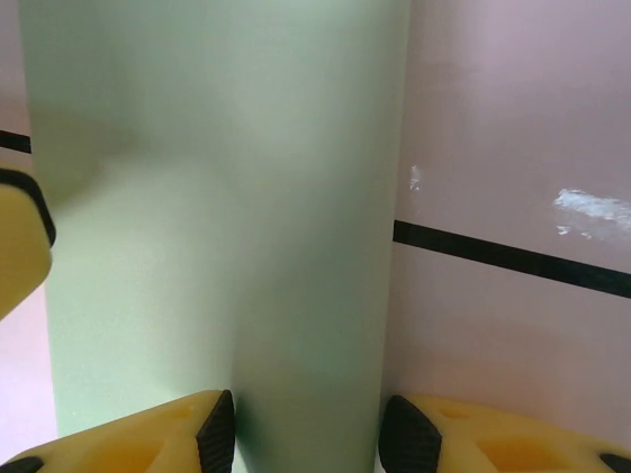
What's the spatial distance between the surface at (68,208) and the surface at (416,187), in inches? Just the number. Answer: 3.2
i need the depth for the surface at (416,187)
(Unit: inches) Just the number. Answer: 3.1
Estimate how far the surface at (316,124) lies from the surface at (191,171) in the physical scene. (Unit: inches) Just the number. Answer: 1.1
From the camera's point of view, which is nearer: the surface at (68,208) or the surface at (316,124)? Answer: surface at (316,124)
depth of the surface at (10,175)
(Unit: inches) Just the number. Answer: 3.2
